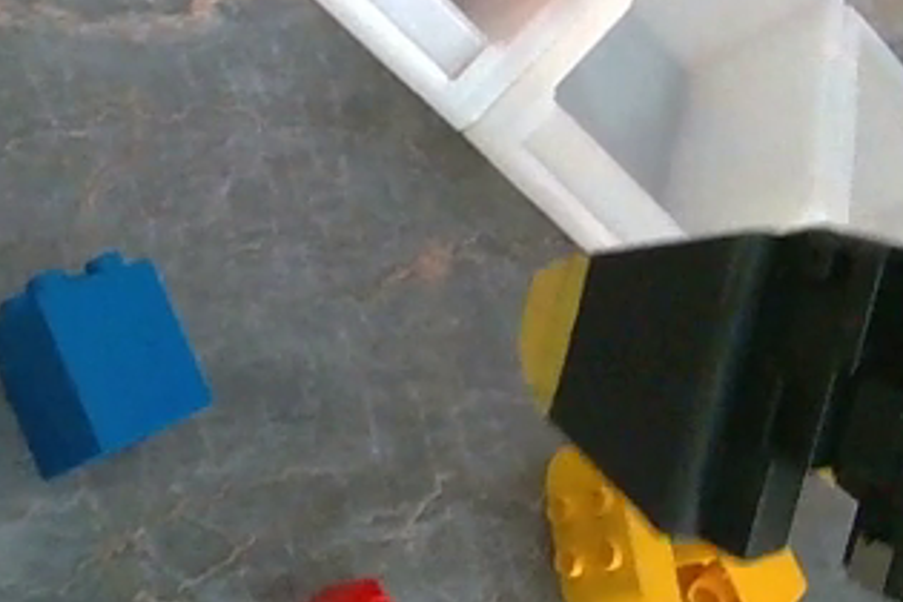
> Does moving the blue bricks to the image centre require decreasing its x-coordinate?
no
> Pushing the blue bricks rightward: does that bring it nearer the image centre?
yes
